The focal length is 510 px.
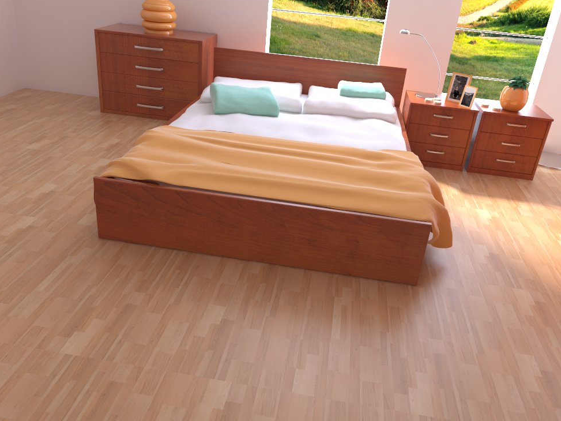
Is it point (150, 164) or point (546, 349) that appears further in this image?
point (150, 164)

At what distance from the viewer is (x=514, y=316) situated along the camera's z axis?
2041 mm

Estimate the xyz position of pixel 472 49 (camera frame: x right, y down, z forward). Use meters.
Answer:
(2.10, -1.76, 5.60)

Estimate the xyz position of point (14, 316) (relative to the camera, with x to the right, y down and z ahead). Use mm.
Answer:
(-936, 372, 1794)

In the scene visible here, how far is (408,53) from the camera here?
3.88 metres

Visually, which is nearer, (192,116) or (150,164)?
(150,164)

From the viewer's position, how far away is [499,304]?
83.1 inches

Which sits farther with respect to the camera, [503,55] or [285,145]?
[503,55]

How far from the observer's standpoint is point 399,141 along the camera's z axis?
9.69ft

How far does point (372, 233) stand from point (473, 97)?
1682 mm

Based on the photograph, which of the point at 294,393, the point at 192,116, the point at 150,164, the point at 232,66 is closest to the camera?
the point at 294,393

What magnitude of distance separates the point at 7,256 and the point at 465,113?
2759 mm

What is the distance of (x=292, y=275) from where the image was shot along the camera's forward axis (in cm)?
217

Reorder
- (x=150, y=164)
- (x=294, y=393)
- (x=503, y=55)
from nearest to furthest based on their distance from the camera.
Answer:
(x=294, y=393) → (x=150, y=164) → (x=503, y=55)

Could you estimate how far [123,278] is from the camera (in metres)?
2.05

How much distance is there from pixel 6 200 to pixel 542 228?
2.82m

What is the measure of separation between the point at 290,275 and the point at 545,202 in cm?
188

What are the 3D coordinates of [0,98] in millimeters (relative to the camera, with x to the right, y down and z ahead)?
(-2249, -902, 4117)

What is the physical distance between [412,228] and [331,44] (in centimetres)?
435

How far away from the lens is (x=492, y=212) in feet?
9.61

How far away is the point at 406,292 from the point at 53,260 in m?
1.47

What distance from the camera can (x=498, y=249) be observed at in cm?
254

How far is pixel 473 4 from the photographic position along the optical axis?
17.8ft
